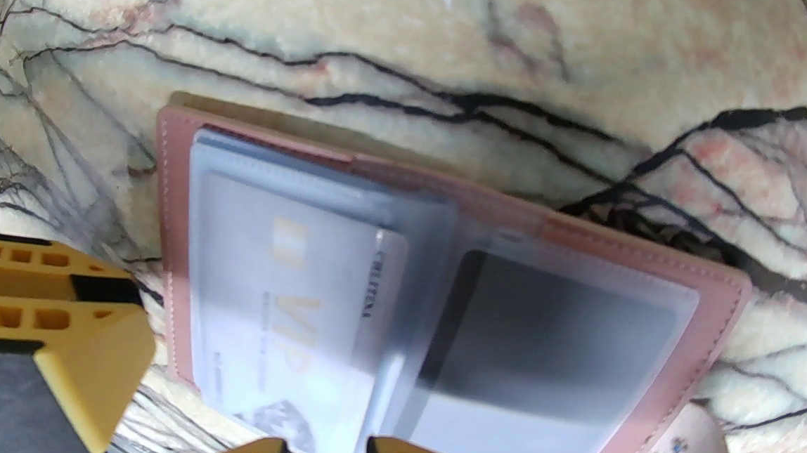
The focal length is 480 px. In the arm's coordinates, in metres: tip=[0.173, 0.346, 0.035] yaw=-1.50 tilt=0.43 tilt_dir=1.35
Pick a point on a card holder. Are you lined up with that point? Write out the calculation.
Card holder: at (713, 305)
Spot straight below the gripper: (378, 358)
Offset right in the picture ≈ 0.079 m
Offset up in the picture ≈ 0.024 m
Picture right, in the arm's axes = (cos(yaw), sin(yaw)) = (cos(-1.50), sin(-1.50)) = (0.071, -0.997)
Picture up, in the arm's axes = (-sin(yaw), cos(yaw)) = (0.997, 0.071)
Move = offset right × picture right + offset up × picture up = 0.079 × (0.071, -0.997) + 0.024 × (0.997, 0.071) = (0.030, -0.077) m
Goal = tip + move = (0.173, 0.346) + (0.030, -0.077) = (0.203, 0.269) m
Length of the move = √(0.030² + (-0.077)²) = 0.083 m
Lined up (within 0.02 m)? 0.083 ≥ 0.02, so no
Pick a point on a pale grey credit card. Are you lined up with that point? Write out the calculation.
Pale grey credit card: at (289, 299)
Spot straight below the gripper: (378, 358)
Offset right in the picture ≈ -0.023 m
Offset up in the picture ≈ 0.011 m
Picture right, in the arm's axes = (cos(yaw), sin(yaw)) = (cos(-1.50), sin(-1.50)) = (0.071, -0.997)
Picture up, in the arm's axes = (-sin(yaw), cos(yaw)) = (0.997, 0.071)
Move = offset right × picture right + offset up × picture up = -0.023 × (0.071, -0.997) + 0.011 × (0.997, 0.071) = (0.009, 0.024) m
Goal = tip + move = (0.173, 0.346) + (0.009, 0.024) = (0.182, 0.370) m
Length of the move = √(0.009² + 0.024²) = 0.026 m
Lined up (within 0.02 m)? 0.026 ≥ 0.02, so no
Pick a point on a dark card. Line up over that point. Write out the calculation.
Dark card: at (545, 326)
Spot straight below the gripper: (378, 358)
Offset right in the picture ≈ 0.037 m
Offset up in the picture ≈ 0.015 m
Picture right, in the arm's axes = (cos(yaw), sin(yaw)) = (cos(-1.50), sin(-1.50)) = (0.071, -0.997)
Picture up, in the arm's axes = (-sin(yaw), cos(yaw)) = (0.997, 0.071)
Move = offset right × picture right + offset up × picture up = 0.037 × (0.071, -0.997) + 0.015 × (0.997, 0.071) = (0.018, -0.036) m
Goal = tip + move = (0.173, 0.346) + (0.018, -0.036) = (0.191, 0.310) m
Length of the move = √(0.018² + (-0.036)²) = 0.040 m
Already lined up (within 0.02 m)? 0.040 ≥ 0.02, so no
